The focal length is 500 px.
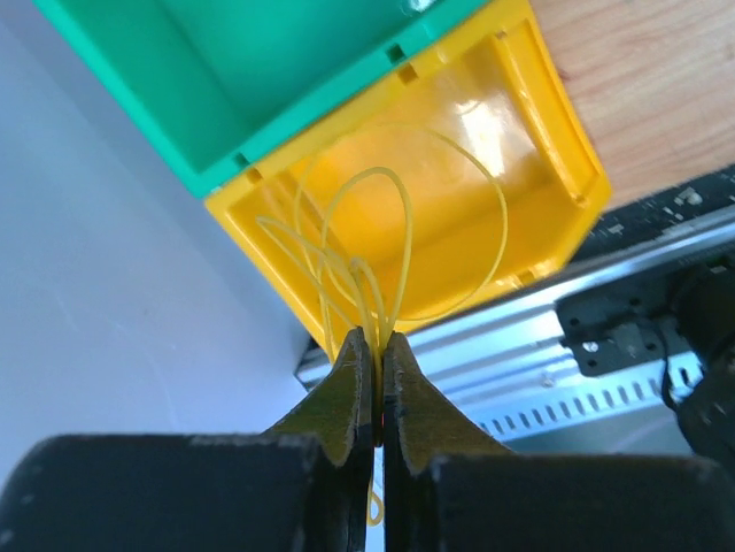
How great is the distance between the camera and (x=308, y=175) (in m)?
0.323

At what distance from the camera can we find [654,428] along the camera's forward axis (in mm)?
385

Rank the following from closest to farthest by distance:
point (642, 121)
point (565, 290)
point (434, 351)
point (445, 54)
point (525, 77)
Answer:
point (445, 54), point (525, 77), point (642, 121), point (565, 290), point (434, 351)

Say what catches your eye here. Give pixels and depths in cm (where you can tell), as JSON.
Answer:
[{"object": "yellow bin", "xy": [554, 138], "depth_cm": 24.6}, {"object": "single yellow cable", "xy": [405, 229]}]

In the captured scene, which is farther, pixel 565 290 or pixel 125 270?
pixel 565 290

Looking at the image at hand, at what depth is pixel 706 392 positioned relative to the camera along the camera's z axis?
0.742 feet

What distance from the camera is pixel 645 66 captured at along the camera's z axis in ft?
0.849

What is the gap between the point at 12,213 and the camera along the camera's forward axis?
25.8 cm

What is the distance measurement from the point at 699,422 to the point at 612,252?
0.137 m

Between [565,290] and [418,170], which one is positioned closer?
[418,170]

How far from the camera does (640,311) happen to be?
32.8cm

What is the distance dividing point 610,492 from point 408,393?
64mm

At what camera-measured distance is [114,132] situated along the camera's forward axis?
1.089 feet

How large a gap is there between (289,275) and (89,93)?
0.596 ft

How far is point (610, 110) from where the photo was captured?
27.3 centimetres

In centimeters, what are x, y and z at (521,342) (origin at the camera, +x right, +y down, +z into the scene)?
(11.4, 4.9, 36.2)

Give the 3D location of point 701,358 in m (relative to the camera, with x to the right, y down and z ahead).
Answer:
(0.188, 0.046, 0.271)

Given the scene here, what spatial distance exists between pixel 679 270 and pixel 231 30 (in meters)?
0.307
